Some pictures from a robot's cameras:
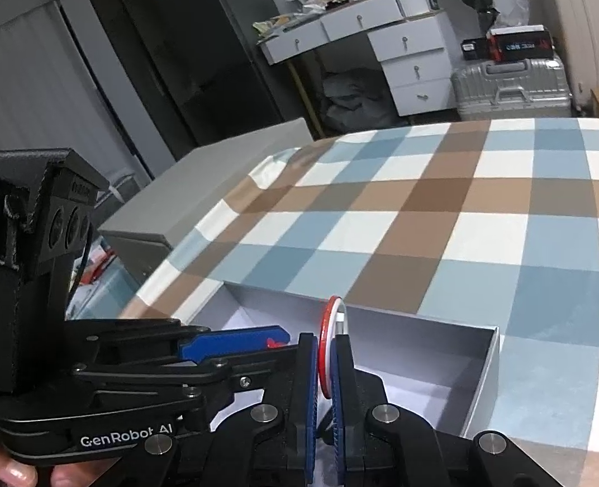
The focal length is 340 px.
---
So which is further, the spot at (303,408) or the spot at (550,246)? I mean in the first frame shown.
spot at (550,246)
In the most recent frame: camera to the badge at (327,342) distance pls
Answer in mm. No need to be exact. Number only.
119
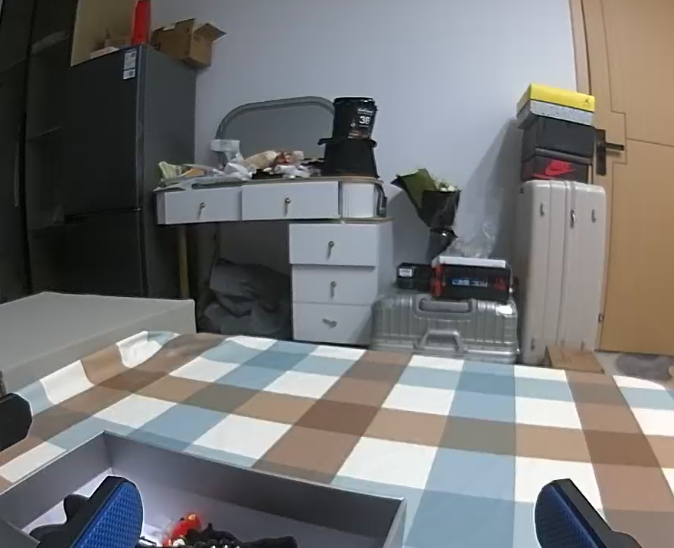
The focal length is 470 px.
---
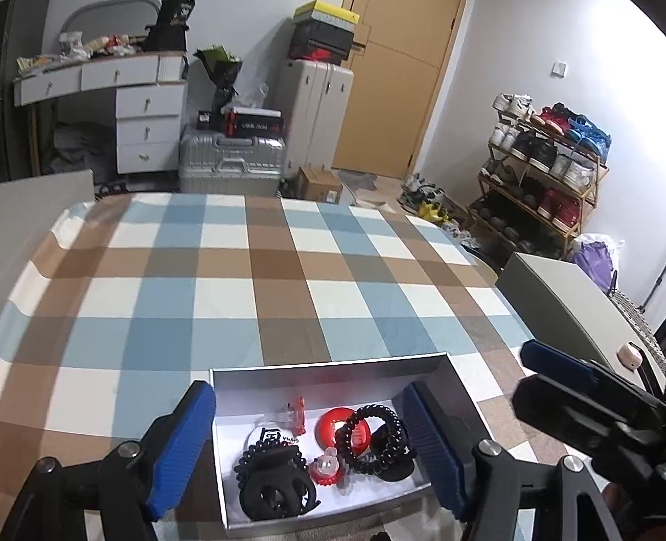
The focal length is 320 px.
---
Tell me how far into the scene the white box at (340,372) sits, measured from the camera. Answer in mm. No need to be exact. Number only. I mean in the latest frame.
207
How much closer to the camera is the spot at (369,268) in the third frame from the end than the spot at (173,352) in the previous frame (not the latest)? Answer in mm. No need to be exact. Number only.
311
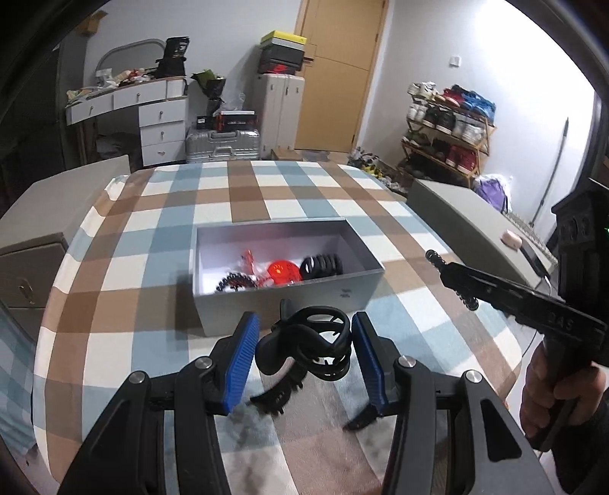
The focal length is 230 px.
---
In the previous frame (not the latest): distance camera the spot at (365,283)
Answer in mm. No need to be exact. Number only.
397
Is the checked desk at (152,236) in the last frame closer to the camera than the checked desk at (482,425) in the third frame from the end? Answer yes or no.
Yes
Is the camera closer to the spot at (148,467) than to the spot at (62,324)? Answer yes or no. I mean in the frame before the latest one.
Yes
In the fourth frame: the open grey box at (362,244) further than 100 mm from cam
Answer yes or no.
Yes
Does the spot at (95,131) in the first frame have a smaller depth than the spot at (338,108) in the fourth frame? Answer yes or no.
No
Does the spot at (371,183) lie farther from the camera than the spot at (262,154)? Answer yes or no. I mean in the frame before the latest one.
Yes
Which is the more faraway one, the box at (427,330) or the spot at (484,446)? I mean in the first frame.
box at (427,330)
